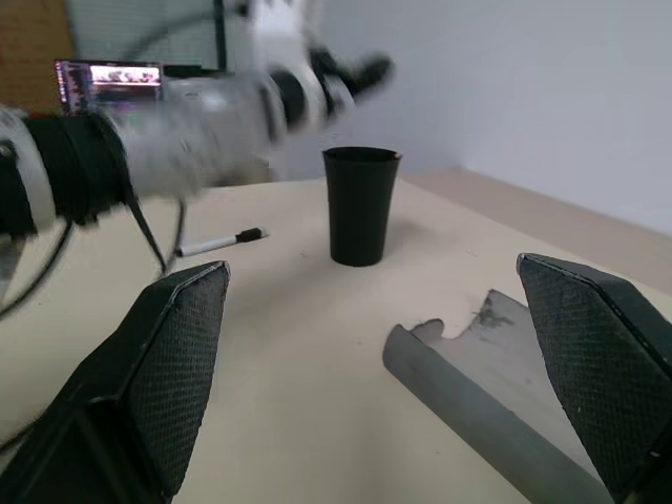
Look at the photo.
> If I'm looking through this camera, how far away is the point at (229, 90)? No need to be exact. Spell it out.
twenty-six centimetres
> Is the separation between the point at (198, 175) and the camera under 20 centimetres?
no
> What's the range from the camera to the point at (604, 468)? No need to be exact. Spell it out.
seven centimetres
